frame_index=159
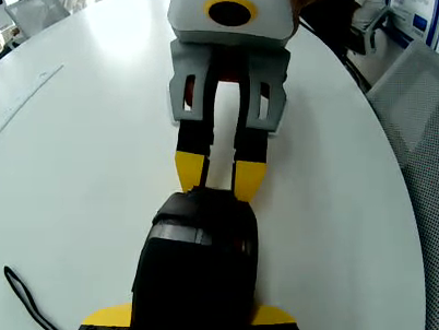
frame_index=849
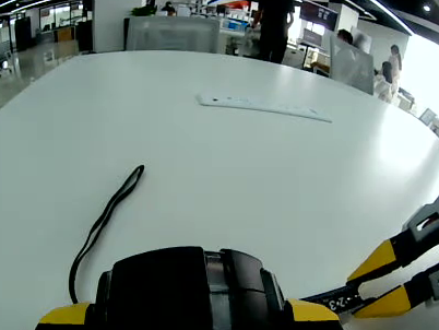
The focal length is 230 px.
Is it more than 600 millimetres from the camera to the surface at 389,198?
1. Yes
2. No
2

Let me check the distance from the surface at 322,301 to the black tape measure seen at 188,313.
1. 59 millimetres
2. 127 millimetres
2

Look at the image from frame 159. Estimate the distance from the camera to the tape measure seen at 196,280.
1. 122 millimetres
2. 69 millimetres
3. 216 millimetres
2

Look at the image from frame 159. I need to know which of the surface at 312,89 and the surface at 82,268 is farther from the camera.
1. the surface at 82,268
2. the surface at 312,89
2

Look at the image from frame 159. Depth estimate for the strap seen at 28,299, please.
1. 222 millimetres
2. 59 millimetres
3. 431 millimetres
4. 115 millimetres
4

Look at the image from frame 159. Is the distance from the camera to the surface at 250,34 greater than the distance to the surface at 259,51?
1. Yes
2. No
2

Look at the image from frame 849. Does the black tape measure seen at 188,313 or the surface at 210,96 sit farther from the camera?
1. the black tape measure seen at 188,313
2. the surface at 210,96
2

